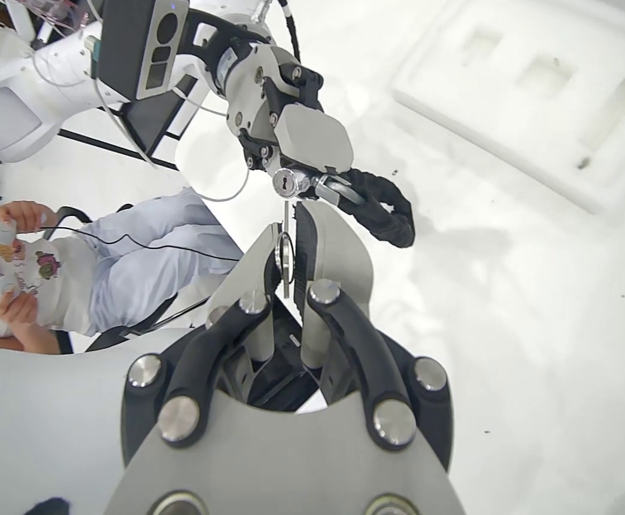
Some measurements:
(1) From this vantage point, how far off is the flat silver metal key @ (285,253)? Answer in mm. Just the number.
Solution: 111
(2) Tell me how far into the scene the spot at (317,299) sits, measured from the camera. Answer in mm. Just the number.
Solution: 87
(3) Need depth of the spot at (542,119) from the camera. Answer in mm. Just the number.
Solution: 318
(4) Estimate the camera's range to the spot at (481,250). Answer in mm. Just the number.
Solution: 385
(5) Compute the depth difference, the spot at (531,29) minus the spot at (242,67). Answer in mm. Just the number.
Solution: 108
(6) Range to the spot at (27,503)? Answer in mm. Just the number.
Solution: 218
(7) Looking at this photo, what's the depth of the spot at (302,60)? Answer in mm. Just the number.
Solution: 493
